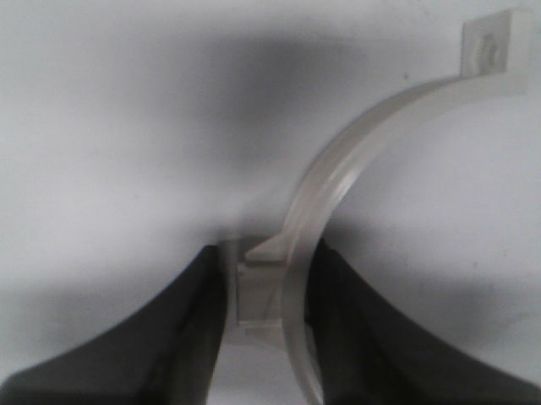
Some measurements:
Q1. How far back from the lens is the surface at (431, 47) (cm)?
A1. Approximately 11.8 cm.

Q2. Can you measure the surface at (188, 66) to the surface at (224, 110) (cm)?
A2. Approximately 1.5 cm.

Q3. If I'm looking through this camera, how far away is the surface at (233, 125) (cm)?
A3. Approximately 11.7 cm.

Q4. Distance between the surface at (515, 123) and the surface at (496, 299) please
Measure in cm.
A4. Approximately 5.7 cm.

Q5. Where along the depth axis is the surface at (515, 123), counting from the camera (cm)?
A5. Approximately 12.6 cm.

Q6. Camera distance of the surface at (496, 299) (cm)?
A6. Approximately 13.6 cm.

